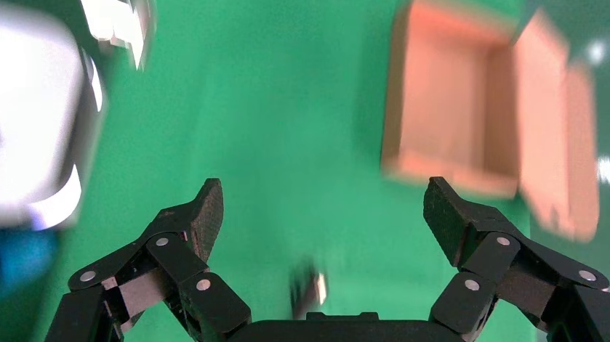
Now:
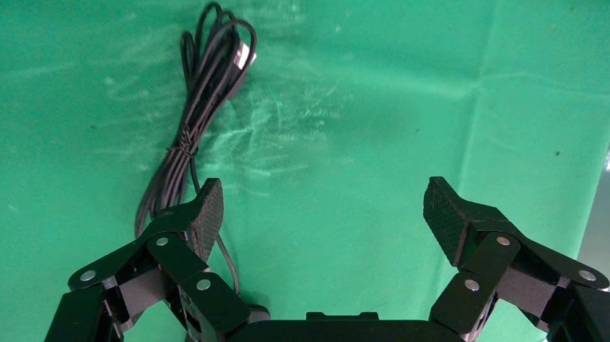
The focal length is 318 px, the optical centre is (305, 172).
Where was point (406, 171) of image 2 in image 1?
[403, 309]
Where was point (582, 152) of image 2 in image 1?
hidden
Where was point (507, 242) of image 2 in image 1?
on the gripper
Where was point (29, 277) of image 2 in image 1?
out of view
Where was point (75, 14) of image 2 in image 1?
[240, 232]
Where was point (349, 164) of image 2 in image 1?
[370, 305]
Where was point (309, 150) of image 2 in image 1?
[347, 298]
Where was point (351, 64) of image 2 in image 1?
[369, 249]
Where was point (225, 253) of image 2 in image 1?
out of view
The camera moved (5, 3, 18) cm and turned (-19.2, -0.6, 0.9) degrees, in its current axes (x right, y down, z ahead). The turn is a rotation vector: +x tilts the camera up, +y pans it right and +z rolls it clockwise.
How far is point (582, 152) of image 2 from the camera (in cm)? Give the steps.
Match in image 1: hidden, so can't triangulate
Depth by eye ≈ 26.8 cm
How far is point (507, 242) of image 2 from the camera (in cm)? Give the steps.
Match in image 1: it moves with the camera, so can't triangulate
Depth by eye ≈ 9.7 cm
